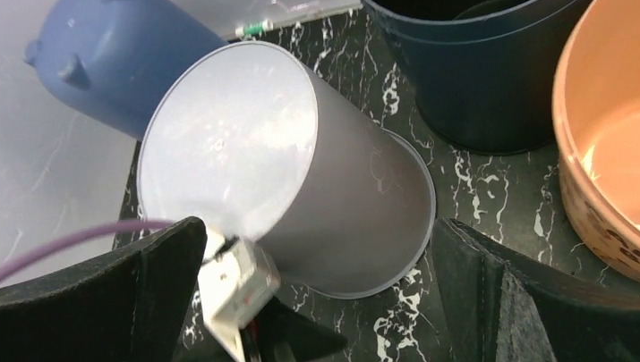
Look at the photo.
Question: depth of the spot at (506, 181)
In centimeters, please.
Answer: 46.5

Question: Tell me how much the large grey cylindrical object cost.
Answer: I can't tell what the grey cylindrical object cost from a photo.

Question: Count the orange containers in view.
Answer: There is one orange container.

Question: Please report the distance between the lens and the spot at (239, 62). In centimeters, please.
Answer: 32.8

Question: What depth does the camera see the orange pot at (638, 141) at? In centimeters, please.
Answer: 40.8

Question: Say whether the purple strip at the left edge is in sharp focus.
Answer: No, the purple strip looks blurred.

